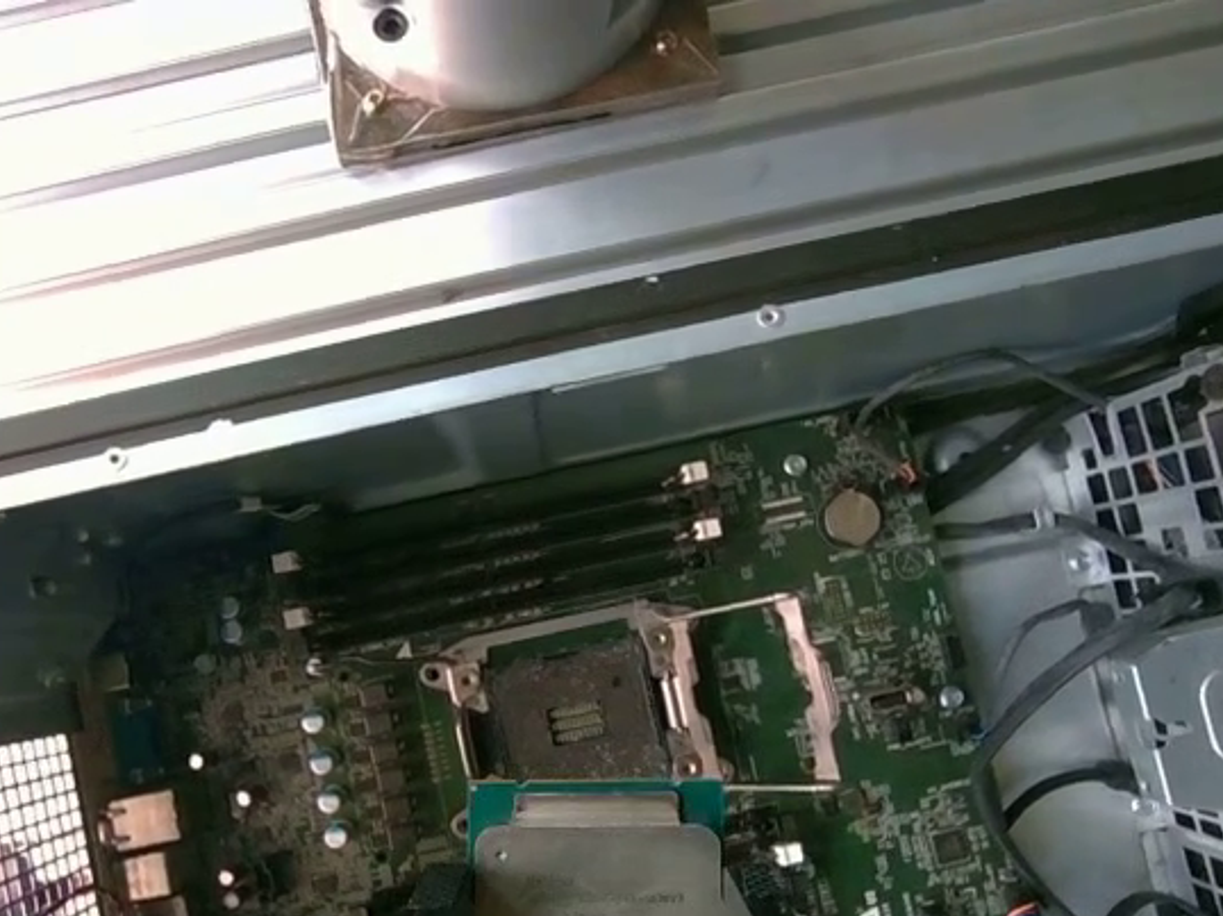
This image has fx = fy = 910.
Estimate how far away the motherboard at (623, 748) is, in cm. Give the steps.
True size: about 28.2 cm
Edges: (179, 821), (964, 693)
Size in the image = sqrt((964 - 179)^2 + (821 - 693)^2) = 795 px
Distance from the camera = focal length * true size / size in the image = 910 * 28.2 / 795 = 32.3 cm
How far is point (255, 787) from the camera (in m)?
0.326
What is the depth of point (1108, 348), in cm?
32.5
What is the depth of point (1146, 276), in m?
0.248
